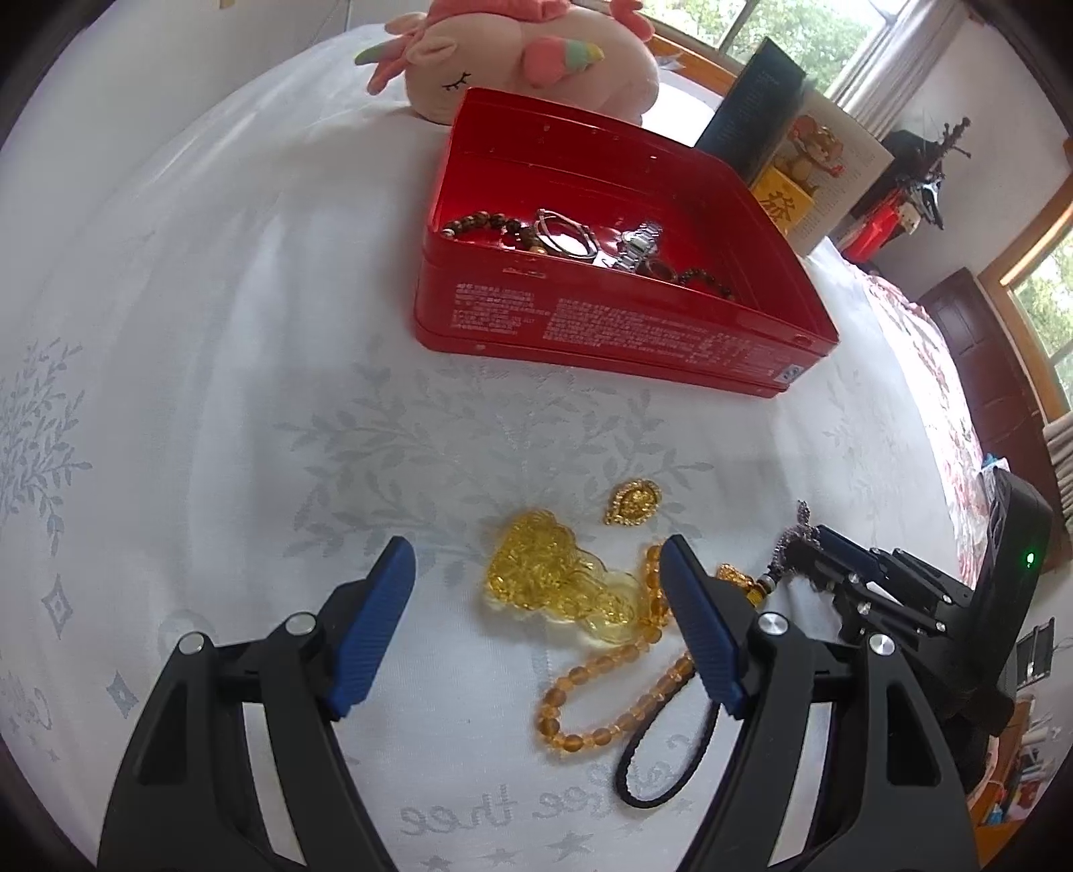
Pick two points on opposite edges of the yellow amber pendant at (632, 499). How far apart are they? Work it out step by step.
True size ≈ 2.1 cm
Opposite edges: (632, 480), (632, 525)
Size in the image = 525 - 480 = 45 px
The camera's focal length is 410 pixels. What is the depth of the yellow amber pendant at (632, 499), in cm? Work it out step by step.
Depth = focal length × true size / size in the image = 410 × 2.1 / 45 = 19.1 cm
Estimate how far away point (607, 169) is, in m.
0.311
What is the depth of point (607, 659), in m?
0.152
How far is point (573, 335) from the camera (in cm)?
19.2
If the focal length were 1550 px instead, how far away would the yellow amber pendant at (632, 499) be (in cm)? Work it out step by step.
Depth = focal length × true size / size in the image = 1550 × 2.1 / 45 = 72.3 cm
